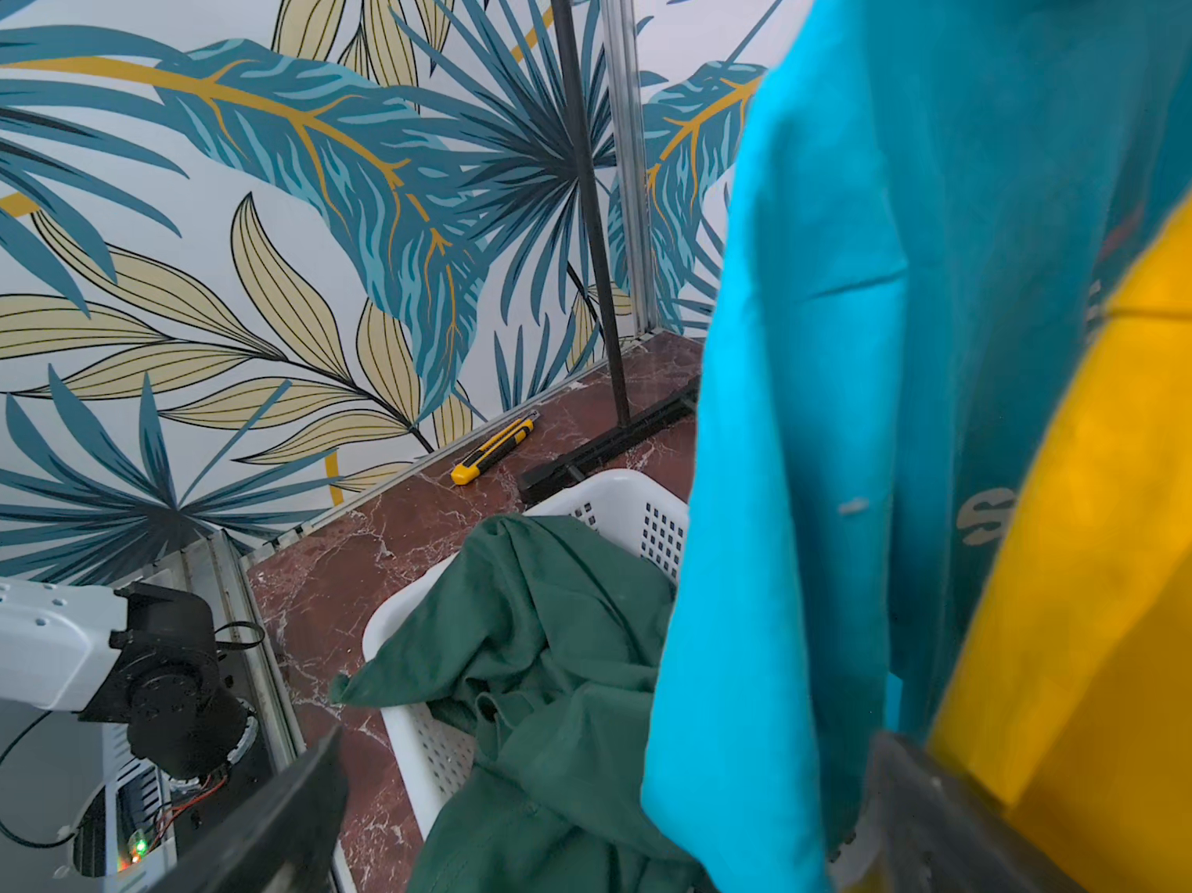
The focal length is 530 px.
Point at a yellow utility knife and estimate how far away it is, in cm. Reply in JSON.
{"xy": [501, 444], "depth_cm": 71.8}
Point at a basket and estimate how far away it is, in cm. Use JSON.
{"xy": [621, 500], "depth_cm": 49.7}
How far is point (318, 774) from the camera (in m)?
0.086
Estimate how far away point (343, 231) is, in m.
0.638
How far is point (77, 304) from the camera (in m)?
0.520
